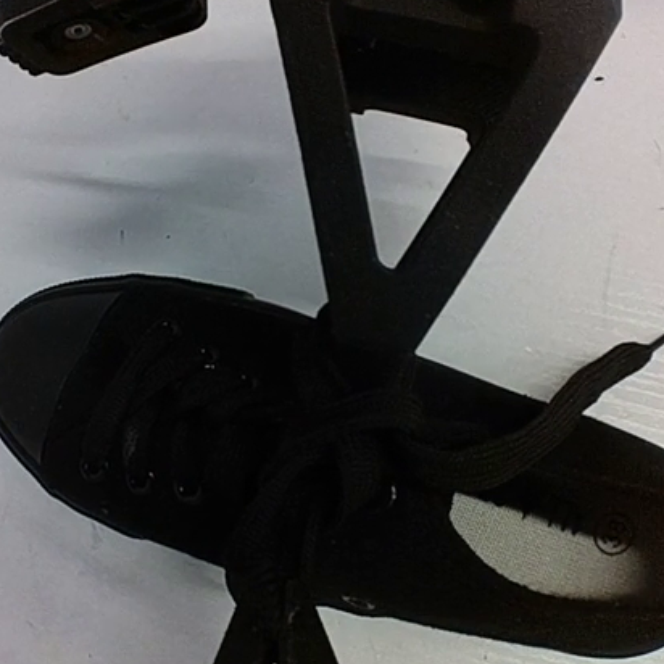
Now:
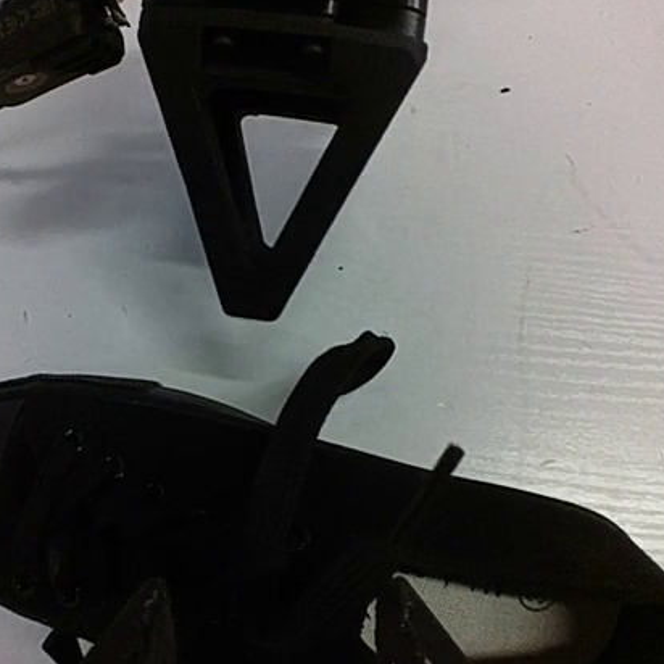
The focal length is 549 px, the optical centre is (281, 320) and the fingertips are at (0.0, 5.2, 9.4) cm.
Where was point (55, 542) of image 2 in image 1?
[135, 422]
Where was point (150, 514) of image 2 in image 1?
[242, 399]
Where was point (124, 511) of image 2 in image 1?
[215, 395]
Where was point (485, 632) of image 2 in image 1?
[559, 572]
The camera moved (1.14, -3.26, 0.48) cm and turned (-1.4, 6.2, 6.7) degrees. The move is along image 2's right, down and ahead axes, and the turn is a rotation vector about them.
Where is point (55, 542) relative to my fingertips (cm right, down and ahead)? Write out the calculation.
Same point in image 1: (135, 422)
Lens distortion: too large to triangulate
Depth: about 13.8 cm
Right of the camera: about -6.4 cm
Down from the camera: about 6.3 cm
From the fingertips = (right, down, depth) - fingertips = (-6.4, 6.3, 13.8) - (0.0, 5.2, 9.4) = (-6.4, 1.1, 4.4) cm
Between the fingers? no
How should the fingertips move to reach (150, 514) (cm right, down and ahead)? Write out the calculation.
Same point in image 1: (242, 399)
Lens distortion: too large to triangulate
Depth: about 13.8 cm
Right of the camera: about -3.5 cm
Down from the camera: about 5.2 cm
From the fingertips = (right, down, depth) - fingertips = (-3.5, 5.2, 13.8) - (0.0, 5.2, 9.4) = (-3.5, 0.0, 4.4) cm
Between the fingers? no
